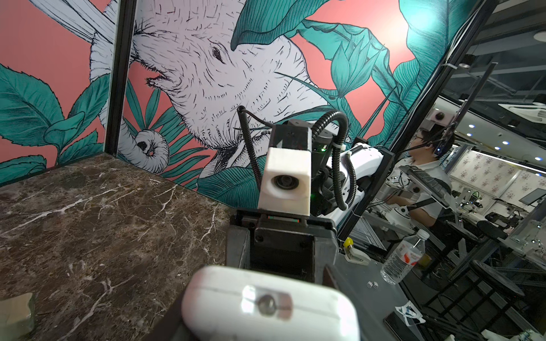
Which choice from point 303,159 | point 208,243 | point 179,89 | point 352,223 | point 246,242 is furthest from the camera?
point 352,223

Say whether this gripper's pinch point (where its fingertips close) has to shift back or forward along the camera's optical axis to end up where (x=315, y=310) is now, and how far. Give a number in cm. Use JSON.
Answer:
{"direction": "back", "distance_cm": 3.9}

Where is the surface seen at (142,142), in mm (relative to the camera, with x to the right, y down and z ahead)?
(-507, -85, 781)

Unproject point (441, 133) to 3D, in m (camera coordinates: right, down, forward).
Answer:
(0.561, -0.092, 0.615)

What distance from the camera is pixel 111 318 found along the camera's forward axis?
34.3 centimetres

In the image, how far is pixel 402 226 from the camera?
116.0cm

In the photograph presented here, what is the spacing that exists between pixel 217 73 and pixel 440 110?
2.445ft

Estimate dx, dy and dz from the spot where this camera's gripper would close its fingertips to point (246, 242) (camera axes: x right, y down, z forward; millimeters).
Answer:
(-17, 10, 67)

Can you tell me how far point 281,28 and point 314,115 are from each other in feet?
0.917

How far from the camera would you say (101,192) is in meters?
0.570

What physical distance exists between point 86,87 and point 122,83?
112 millimetres

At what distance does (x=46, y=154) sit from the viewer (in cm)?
57.3

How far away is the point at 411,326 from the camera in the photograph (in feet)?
0.212

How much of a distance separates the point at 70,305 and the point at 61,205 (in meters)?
0.264

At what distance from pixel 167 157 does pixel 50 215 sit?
1.251 ft

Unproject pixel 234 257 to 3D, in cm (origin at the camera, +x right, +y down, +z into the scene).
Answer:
(-2.5, 6.7, 14.8)

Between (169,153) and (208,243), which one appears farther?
(169,153)

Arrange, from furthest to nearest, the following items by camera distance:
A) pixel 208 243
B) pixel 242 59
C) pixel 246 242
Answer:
pixel 242 59
pixel 208 243
pixel 246 242

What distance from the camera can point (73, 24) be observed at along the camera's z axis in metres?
0.521

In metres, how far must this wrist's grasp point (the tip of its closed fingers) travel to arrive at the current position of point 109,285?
0.462

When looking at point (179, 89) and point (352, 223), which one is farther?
point (352, 223)

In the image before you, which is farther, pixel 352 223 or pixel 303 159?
pixel 352 223

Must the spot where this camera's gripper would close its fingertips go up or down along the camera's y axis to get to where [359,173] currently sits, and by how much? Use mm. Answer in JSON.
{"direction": "up", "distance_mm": 33}

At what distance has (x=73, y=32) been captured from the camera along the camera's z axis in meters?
0.527

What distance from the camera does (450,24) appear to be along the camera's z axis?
22.42 inches

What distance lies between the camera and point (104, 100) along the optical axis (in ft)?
2.269

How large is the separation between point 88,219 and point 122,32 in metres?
0.571
